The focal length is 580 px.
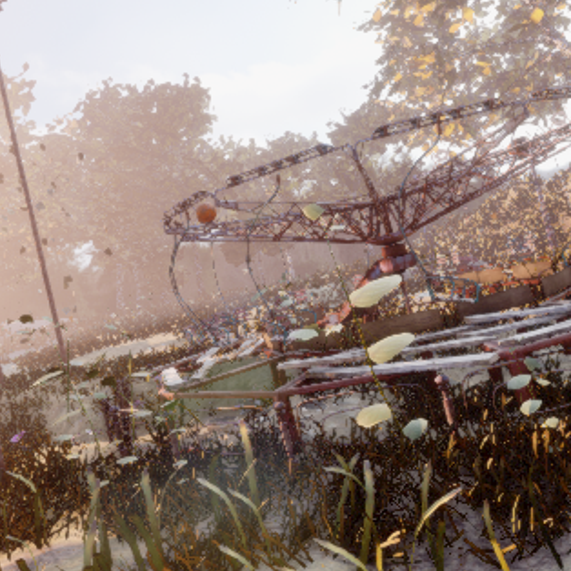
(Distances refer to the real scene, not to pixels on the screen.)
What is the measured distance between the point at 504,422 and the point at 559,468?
793 millimetres

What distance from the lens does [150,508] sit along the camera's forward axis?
568 cm

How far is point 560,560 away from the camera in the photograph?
473 cm

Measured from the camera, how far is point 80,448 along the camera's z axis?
11756mm

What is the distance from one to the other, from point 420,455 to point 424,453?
0.06m

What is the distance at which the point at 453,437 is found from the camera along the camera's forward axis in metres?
6.32

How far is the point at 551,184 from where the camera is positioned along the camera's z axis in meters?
45.0

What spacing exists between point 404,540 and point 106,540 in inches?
117

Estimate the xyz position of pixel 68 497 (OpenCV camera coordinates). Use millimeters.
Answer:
(-3541, 3380, 9398)

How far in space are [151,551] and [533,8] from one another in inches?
1694

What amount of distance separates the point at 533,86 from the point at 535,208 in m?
12.2

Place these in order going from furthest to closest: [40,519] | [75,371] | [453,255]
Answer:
[75,371] > [453,255] > [40,519]

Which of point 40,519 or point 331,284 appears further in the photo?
point 331,284

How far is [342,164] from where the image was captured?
7057cm

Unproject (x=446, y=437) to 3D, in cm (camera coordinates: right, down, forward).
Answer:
(180, 169, 686)

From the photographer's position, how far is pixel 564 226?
118 feet

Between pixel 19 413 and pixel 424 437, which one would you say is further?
pixel 19 413

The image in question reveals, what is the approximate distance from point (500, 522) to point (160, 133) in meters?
65.7

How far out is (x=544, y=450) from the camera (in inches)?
231

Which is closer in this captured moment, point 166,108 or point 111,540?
point 111,540

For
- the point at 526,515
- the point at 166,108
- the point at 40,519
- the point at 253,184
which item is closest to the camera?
the point at 526,515

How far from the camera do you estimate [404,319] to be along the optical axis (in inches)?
410

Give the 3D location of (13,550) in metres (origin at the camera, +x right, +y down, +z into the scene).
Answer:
(-3.39, 3.25, 7.21)
